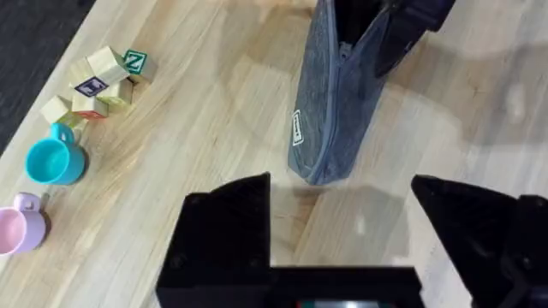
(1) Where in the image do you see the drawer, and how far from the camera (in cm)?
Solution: I can't tell, because I don't see any drawer.
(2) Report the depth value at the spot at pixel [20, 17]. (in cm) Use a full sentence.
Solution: The picture puts the spot at pixel [20, 17] at a depth of 149.6 centimeters.
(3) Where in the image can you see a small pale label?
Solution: [299, 131]
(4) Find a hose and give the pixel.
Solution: I can't answer that: there isn't a hose in the photo.
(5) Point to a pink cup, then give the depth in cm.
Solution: [19, 224], 36.4 centimeters
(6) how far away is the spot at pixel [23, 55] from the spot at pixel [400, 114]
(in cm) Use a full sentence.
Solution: The 3D distance between the spot at pixel [400, 114] and the spot at pixel [23, 55] comes to 175.2 centimeters.
